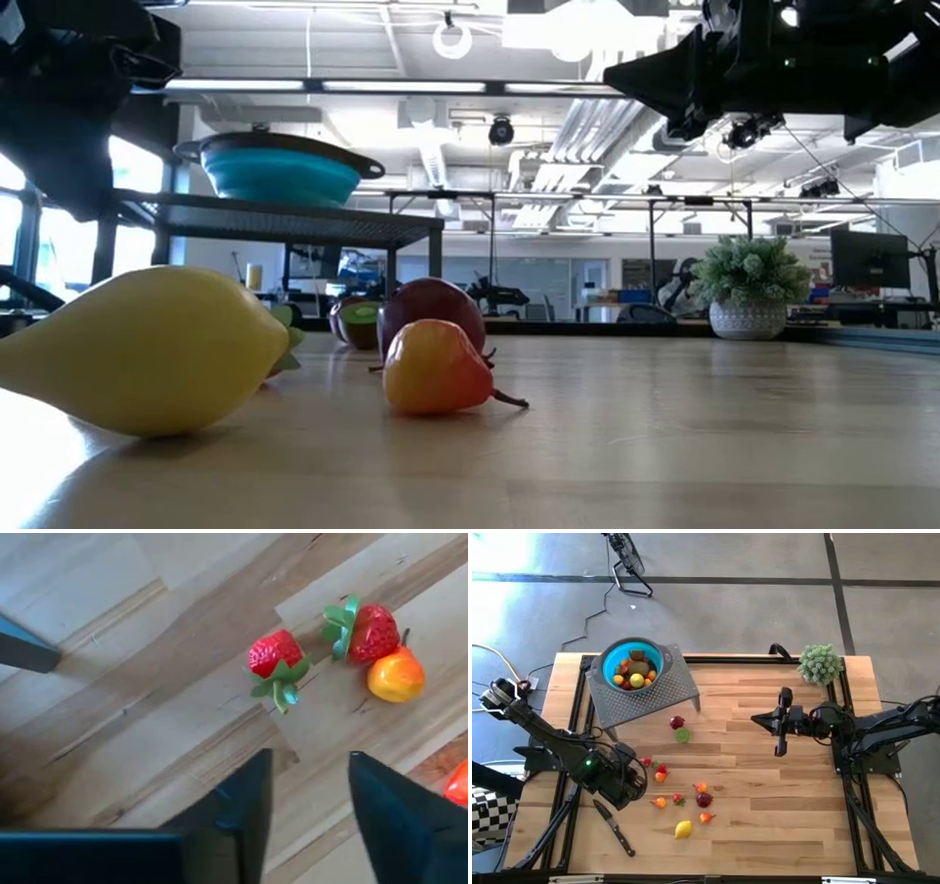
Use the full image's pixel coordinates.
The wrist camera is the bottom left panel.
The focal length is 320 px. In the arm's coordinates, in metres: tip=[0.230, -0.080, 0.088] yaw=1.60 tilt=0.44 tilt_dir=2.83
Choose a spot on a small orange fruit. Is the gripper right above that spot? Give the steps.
Small orange fruit: at (396, 675)
Spot straight below the gripper: (275, 751)
Error right in the picture ≈ 0.060 m
Error up in the picture ≈ 0.042 m
Picture right, in the arm's axes = (cos(yaw), sin(yaw)) = (cos(1.60), sin(1.60)) = (-0.029, 1.000)
Picture up, in the arm's axes = (-sin(yaw), cos(yaw)) = (-1.000, -0.029)
Move = error right × picture right + error up × picture up = 0.060 × (-0.029, 1.000) + 0.042 × (-1.000, -0.029) = (-0.044, 0.059) m
New position = tip + move = (0.230, -0.080) + (-0.044, 0.059) = (0.186, -0.021) m
Length of the move = √((-0.044)² + 0.059²) = 0.074 m
Lined up (within 0.02 m)? 0.074 ≥ 0.02, so no
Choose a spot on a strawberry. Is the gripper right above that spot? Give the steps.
Strawberry: at (275, 656)
Spot straight below the gripper: (275, 751)
Error right in the picture ≈ -0.005 m
Error up in the picture ≈ 0.051 m
Picture right, in the arm's axes = (cos(yaw), sin(yaw)) = (cos(1.60), sin(1.60)) = (-0.029, 1.000)
Picture up, in the arm's axes = (-sin(yaw), cos(yaw)) = (-1.000, -0.029)
Move = error right × picture right + error up × picture up = -0.005 × (-0.029, 1.000) + 0.051 × (-1.000, -0.029) = (-0.051, -0.006) m
New position = tip + move = (0.230, -0.080) + (-0.051, -0.006) = (0.179, -0.086) m
Length of the move = √((-0.051)² + (-0.006)²) = 0.051 m
Lined up (within 0.02 m)? 0.051 ≥ 0.02, so no
